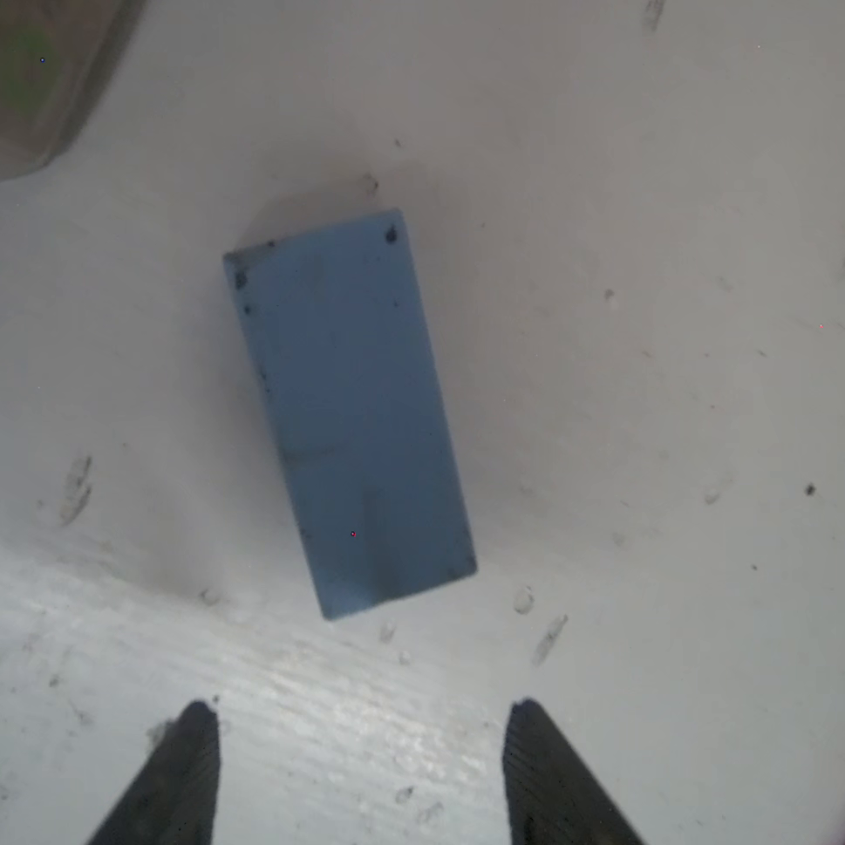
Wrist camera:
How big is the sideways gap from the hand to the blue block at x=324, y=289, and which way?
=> 0.5 cm left.
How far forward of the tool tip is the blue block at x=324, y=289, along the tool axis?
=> Approx. 2.6 cm.
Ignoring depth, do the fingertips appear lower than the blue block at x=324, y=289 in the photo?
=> Yes.
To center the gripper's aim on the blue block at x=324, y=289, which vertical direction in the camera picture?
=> Up.
